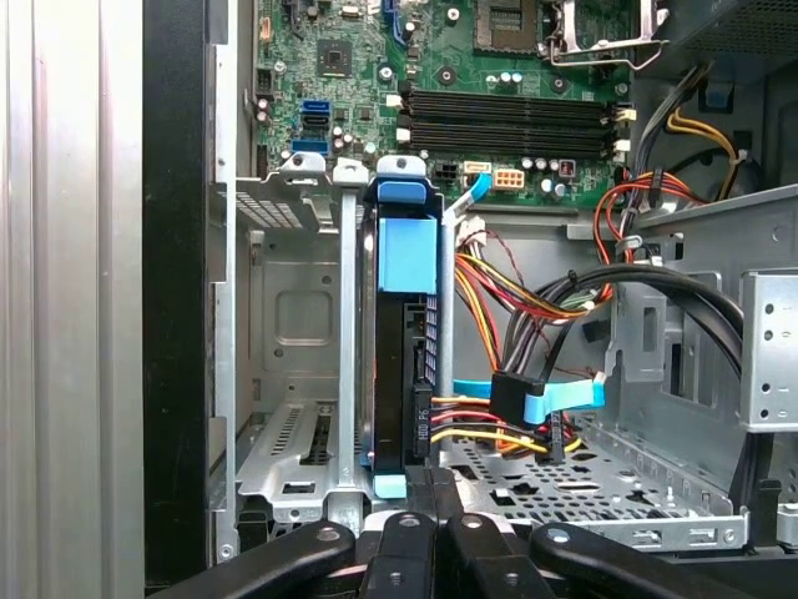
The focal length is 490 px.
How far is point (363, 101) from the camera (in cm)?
31.8
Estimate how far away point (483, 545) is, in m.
0.102
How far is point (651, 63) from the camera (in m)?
0.319
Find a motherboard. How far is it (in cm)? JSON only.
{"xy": [444, 81], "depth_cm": 32.3}
